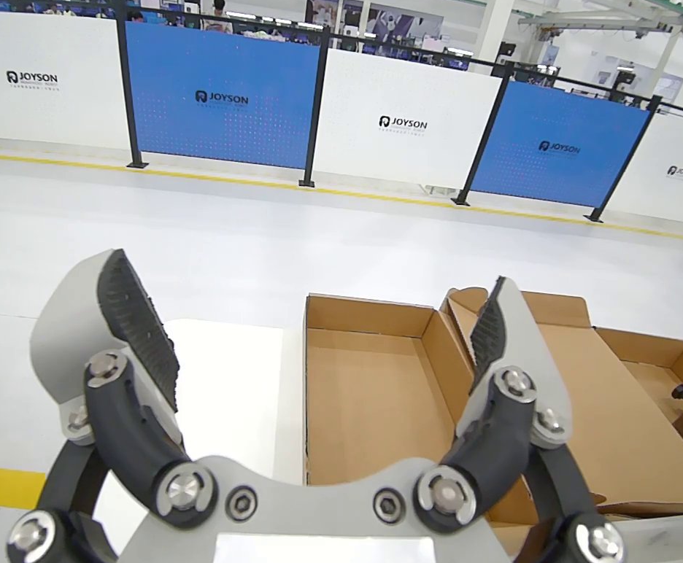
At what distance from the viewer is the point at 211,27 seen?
2.394 m

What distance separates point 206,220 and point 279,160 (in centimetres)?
99.3

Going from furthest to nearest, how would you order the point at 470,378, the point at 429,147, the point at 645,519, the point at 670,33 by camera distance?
1. the point at 670,33
2. the point at 429,147
3. the point at 470,378
4. the point at 645,519

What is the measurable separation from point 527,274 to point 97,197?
2.800 meters

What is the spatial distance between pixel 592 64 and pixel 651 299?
418.0cm

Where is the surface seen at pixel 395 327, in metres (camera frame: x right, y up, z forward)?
(0.087, -0.075, 0.583)

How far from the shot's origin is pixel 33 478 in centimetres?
86.8

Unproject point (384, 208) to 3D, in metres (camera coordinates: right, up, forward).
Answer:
(0.331, 0.564, 2.725)

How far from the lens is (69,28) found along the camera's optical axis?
204.9 centimetres

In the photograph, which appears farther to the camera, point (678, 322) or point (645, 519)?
point (678, 322)

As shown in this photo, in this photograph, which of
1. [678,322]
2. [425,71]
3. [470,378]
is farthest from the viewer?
[425,71]

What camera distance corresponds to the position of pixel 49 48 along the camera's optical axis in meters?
2.091

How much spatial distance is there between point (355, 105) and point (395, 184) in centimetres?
81.1

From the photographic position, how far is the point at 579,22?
15.165 feet

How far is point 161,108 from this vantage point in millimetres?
2433

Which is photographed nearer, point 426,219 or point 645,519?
point 645,519

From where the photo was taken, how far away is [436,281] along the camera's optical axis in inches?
79.88

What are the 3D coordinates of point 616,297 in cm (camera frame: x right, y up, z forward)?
(172.7, -10.2, 227.1)

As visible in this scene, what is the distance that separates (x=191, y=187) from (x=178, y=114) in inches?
24.51

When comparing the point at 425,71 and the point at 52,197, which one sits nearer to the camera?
the point at 52,197

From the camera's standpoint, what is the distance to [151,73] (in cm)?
228.8

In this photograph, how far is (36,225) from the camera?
172.0 centimetres

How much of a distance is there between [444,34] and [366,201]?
11.661 feet
